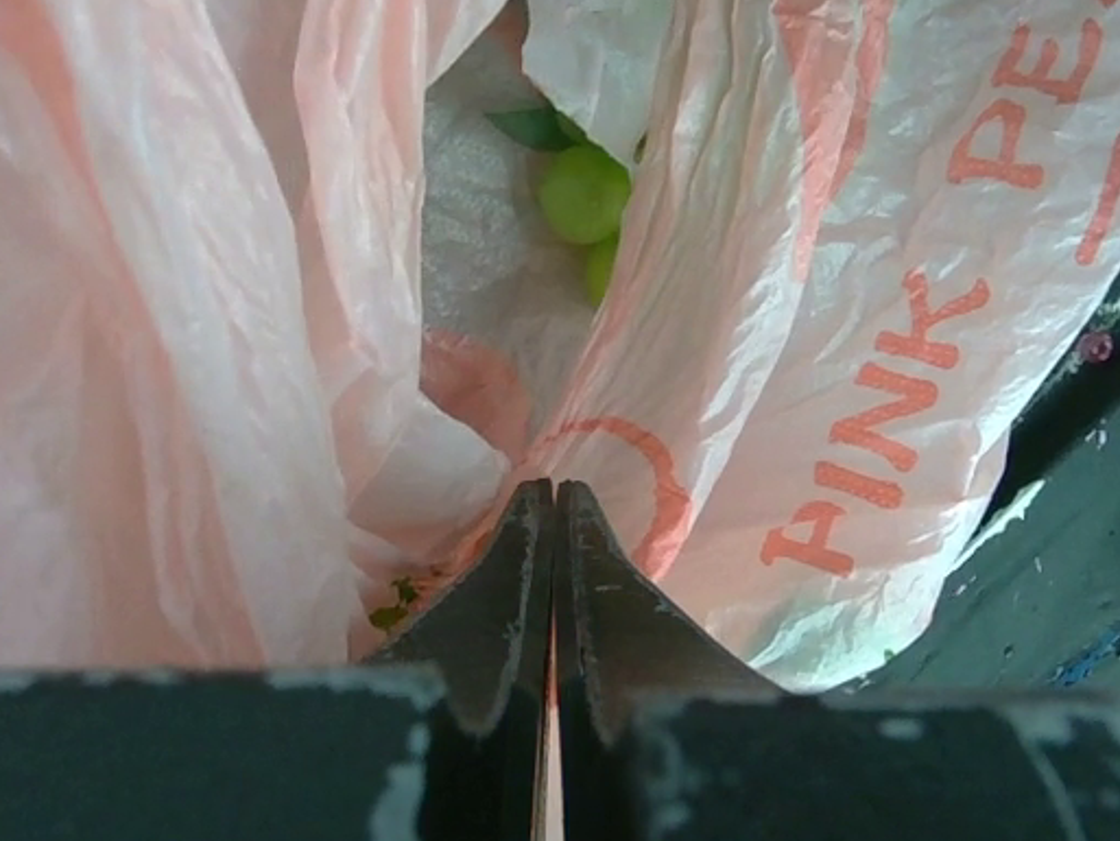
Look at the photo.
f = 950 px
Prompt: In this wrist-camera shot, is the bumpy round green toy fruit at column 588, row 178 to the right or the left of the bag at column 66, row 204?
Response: Right

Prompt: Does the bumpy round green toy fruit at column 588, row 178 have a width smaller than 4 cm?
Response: Yes

